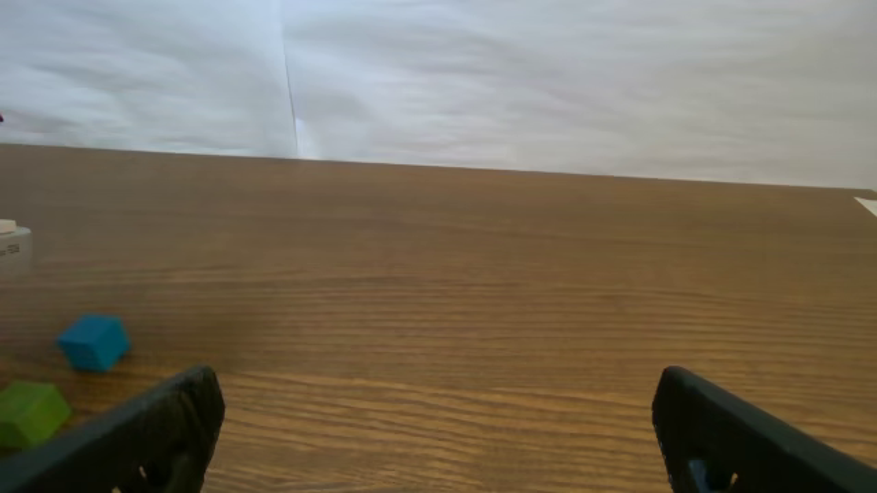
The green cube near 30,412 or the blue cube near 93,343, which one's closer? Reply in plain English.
Looking at the blue cube near 93,343 and the green cube near 30,412, what sits nearer the lens is the green cube.
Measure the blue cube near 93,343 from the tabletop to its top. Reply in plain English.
In this pose, the height of the blue cube near 93,343 is 25 mm.
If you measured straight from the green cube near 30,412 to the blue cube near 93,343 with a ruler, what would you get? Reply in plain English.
The green cube near 30,412 and the blue cube near 93,343 sit about 59 mm from each other.
